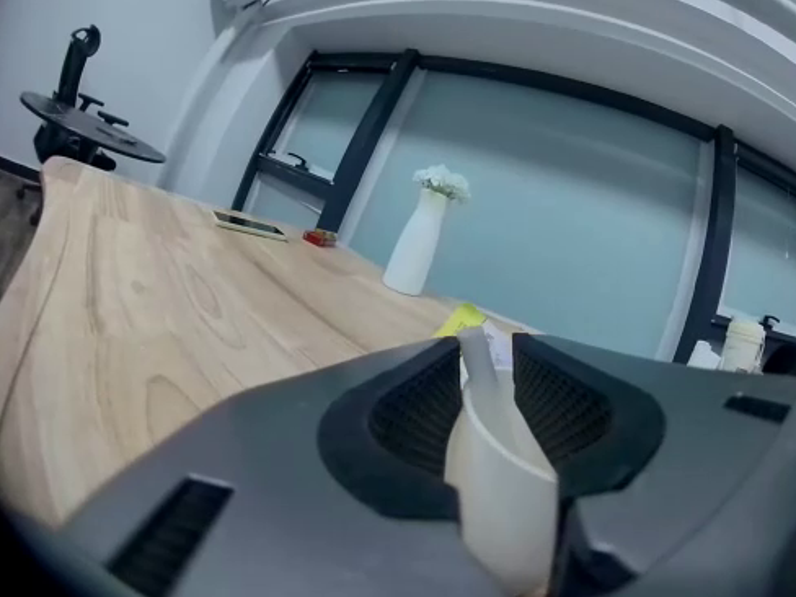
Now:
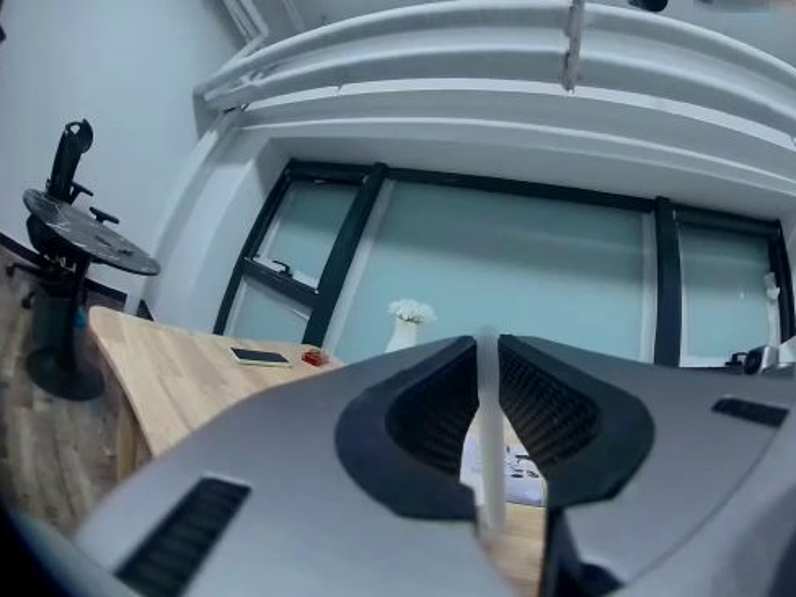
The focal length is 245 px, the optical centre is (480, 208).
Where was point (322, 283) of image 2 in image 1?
[338, 174]
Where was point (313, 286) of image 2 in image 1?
[329, 178]
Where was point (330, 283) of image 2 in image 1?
[347, 173]
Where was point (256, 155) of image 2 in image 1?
[275, 46]
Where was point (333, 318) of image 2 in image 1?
[349, 211]
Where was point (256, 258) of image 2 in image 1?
[272, 154]
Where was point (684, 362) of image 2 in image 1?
[721, 310]
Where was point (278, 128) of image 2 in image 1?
[300, 17]
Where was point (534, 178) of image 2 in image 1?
[588, 78]
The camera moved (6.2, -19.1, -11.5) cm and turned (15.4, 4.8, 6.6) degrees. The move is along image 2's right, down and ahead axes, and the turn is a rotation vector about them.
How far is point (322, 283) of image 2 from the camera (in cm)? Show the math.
Same point in image 1: (338, 174)
Lens distortion: too large to triangulate
Estimated depth ≈ 112.7 cm
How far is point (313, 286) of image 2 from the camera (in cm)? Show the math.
Same point in image 1: (329, 178)
Lens distortion: too large to triangulate
Estimated depth ≈ 121.7 cm
